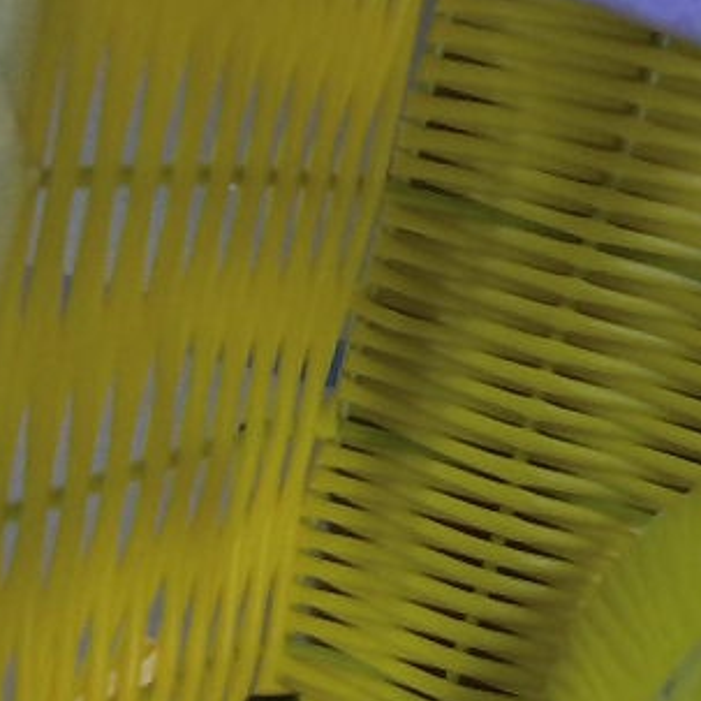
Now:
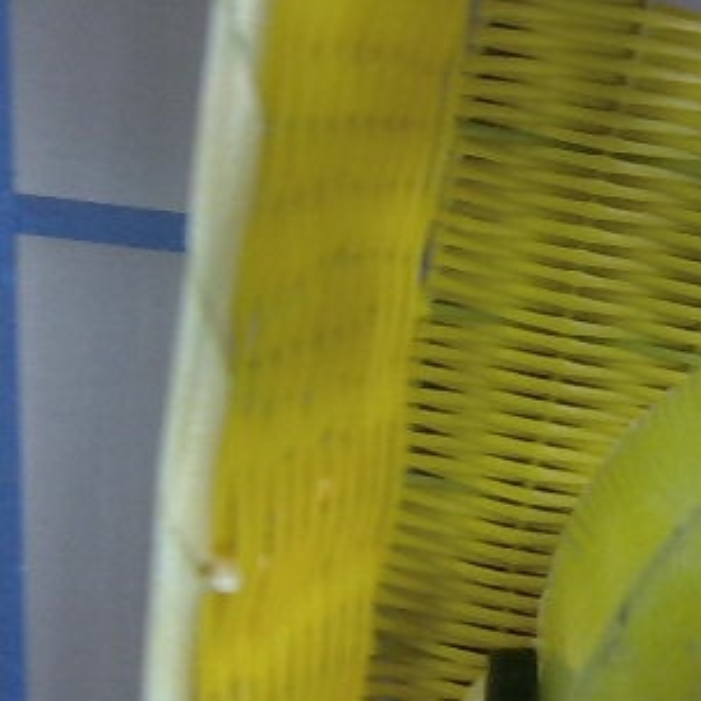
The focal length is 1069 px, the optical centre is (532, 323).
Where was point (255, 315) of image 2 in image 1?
[20, 441]
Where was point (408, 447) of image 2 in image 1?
[294, 606]
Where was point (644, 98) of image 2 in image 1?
[647, 171]
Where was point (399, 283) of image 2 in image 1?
[288, 394]
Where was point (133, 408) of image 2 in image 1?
out of view
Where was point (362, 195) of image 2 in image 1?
[225, 275]
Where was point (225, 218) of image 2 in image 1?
out of view
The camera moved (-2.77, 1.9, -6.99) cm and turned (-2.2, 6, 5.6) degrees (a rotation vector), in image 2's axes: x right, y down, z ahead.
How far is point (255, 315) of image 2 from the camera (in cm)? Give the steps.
Match in image 1: (20, 441)
Lens distortion: small
With the camera's turn undone = (20, 441) rotated by (2.2, -6, -5.6) degrees = (-109, 463)
Shift in x = -109 − 255 = -364 px
Pixels from centre = -109 − 532 = -641 px
Depth = (focal length × move right − pixels from centre × move ahead) / shift = (1069 × (-2.77) − (-641) × (-6.99)) / (-364) = (-2961.13 − 4480.59) / (-364) = -7441.72 / (-364) = 20.4 cm
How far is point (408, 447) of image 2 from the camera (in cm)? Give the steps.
Match in image 1: (294, 606)
Lens distortion: small
With the camera's turn undone = (294, 606) rotated by (2.2, -6, -5.6) degrees = (204, 597)
Shift in x = 204 − 408 = -204 px
Pixels from centre = 204 − 532 = -328 px
Depth = (focal length × move right − pixels from centre × move ahead) / shift = (1069 × (-2.77) − (-328) × (-6.99)) / (-204) = (-2961.13 − 2292.72) / (-204) = -5253.85 / (-204) = 25.8 cm
